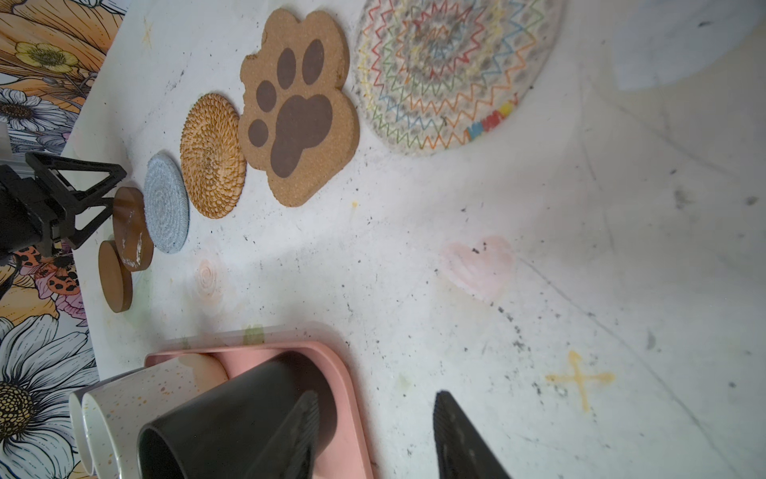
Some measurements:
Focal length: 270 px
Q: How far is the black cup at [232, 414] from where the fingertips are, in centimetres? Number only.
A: 11.4
